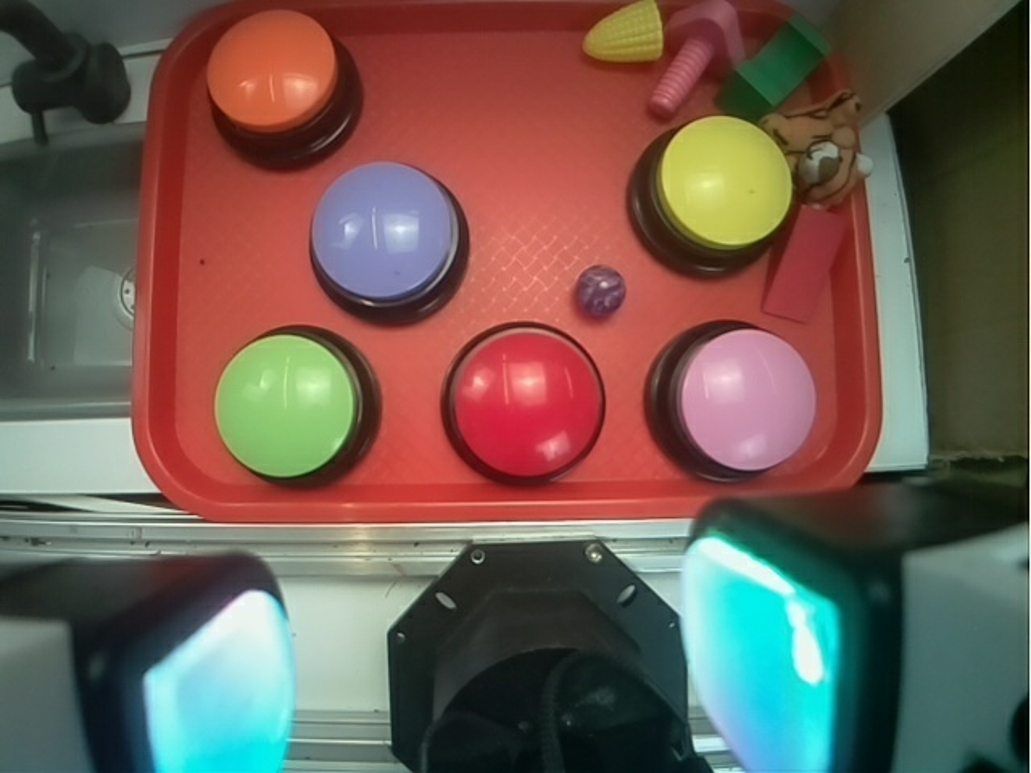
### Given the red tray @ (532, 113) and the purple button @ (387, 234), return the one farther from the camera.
That would be the red tray.

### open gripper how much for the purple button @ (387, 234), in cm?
7.4 centimetres, roughly.

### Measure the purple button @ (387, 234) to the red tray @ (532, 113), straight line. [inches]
About 4.7 inches.

